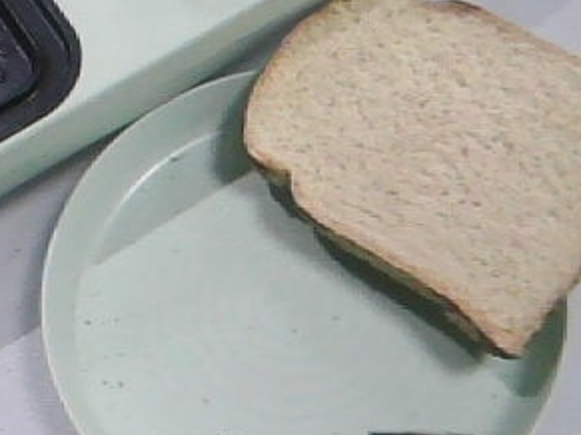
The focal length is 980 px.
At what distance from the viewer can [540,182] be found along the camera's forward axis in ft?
1.168

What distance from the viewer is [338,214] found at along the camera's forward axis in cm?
35.5

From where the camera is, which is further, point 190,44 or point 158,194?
point 158,194

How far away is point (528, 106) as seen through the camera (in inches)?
14.53

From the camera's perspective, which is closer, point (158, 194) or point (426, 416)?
point (426, 416)

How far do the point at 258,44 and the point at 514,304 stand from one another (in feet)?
0.493

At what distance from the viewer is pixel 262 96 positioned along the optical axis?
37.2 centimetres

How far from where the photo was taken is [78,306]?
363mm

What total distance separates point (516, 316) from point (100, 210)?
0.156 meters

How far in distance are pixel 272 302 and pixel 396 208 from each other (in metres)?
0.057

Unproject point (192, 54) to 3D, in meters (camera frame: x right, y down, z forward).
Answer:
(-0.036, -0.060, 0.360)

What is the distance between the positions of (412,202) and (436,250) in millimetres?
20

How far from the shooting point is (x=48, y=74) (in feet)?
1.136

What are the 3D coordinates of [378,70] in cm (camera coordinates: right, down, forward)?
(3.2, -5.4, 37.7)

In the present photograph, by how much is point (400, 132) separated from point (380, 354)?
81 mm

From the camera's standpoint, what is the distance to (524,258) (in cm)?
34.4

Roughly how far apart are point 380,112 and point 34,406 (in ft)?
0.550

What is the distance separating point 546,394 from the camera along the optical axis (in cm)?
33.9

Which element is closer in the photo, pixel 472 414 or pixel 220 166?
pixel 472 414

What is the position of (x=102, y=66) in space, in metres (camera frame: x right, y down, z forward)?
(-0.067, -0.054, 0.347)

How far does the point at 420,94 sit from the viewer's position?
0.373 m
